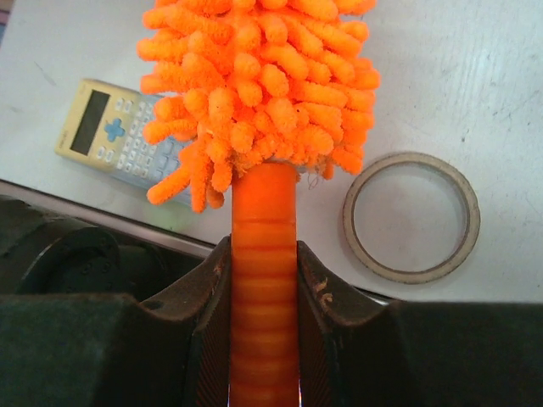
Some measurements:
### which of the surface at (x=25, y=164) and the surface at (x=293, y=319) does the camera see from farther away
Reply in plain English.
Between the surface at (x=25, y=164) and the surface at (x=293, y=319), the greater distance from the camera belongs to the surface at (x=25, y=164).

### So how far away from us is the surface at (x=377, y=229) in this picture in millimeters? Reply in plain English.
The estimated depth of the surface at (x=377, y=229) from the camera is 249 mm.

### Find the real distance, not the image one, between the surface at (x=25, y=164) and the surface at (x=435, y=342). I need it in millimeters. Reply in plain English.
Between the surface at (x=25, y=164) and the surface at (x=435, y=342), the distance is 408 mm.

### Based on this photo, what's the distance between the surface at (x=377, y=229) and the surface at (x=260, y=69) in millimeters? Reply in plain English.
The surface at (x=377, y=229) and the surface at (x=260, y=69) sit about 173 mm from each other.

